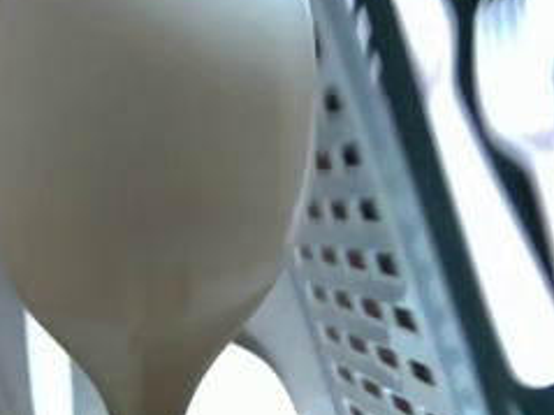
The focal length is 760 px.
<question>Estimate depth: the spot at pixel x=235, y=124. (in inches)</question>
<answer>Roughly 2.8in</answer>
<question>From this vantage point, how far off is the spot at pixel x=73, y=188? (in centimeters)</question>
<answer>Roughly 7.0cm</answer>
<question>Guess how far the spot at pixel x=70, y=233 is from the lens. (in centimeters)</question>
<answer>Roughly 7.0cm</answer>
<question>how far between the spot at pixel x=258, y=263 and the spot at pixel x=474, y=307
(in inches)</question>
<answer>Roughly 4.3in</answer>
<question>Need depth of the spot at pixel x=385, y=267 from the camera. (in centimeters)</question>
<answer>Roughly 18.4cm</answer>
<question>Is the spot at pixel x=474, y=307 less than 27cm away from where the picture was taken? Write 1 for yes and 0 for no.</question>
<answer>1</answer>
